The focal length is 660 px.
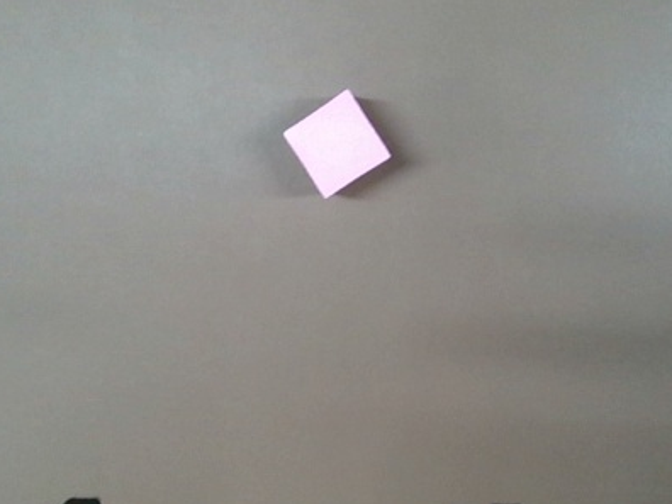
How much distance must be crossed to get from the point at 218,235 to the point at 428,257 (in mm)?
187

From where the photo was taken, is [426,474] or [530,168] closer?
[530,168]

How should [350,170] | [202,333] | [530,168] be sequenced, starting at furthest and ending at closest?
[202,333]
[530,168]
[350,170]

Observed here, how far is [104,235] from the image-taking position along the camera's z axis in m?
0.597

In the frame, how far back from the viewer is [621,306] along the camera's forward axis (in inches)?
22.43

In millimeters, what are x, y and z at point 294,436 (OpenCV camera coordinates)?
(-39, 175, 611)

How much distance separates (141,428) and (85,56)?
13.45 inches

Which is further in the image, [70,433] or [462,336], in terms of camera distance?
[70,433]

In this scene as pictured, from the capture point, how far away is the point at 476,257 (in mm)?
574

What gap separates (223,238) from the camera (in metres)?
0.589

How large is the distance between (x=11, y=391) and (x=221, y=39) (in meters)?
0.386

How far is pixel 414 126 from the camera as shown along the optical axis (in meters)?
0.562

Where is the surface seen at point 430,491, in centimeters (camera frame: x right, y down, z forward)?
(8.9, 22.6, 60.8)

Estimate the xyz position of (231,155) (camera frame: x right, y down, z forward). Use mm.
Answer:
(-91, -83, 578)

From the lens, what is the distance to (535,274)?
572mm

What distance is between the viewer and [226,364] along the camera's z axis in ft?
1.988

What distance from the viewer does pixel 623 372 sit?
0.578m

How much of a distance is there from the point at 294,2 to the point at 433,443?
40.6 cm

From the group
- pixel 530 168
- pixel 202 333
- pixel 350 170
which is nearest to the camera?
pixel 350 170

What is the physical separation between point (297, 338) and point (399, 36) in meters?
0.274

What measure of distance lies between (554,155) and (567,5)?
118 millimetres

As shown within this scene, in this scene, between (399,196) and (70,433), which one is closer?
(399,196)

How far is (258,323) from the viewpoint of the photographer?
0.598 m
